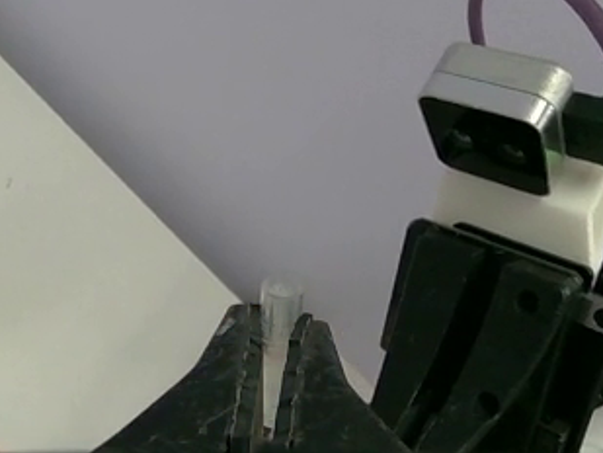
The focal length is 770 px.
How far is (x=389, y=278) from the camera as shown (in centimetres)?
83.2

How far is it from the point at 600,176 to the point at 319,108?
0.552 m

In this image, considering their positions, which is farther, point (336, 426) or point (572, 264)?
point (572, 264)

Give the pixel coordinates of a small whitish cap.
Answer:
[280, 297]

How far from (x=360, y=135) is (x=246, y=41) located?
14.5 cm

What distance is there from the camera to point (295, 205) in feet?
2.710

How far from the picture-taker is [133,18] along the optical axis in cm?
78.6

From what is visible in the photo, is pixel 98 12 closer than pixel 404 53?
No

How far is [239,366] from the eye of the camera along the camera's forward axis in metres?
0.111

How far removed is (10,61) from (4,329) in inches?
14.22

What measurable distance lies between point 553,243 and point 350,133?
0.541 meters

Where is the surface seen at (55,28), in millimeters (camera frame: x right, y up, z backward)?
(-259, 208, -814)

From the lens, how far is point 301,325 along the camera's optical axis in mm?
135

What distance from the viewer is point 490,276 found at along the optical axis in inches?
9.50

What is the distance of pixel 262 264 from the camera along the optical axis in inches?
34.20

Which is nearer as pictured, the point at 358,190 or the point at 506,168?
the point at 506,168

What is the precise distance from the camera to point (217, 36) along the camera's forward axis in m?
0.770

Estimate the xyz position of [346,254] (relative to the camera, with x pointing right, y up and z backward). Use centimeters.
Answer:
(4.9, -3.1, -83.5)
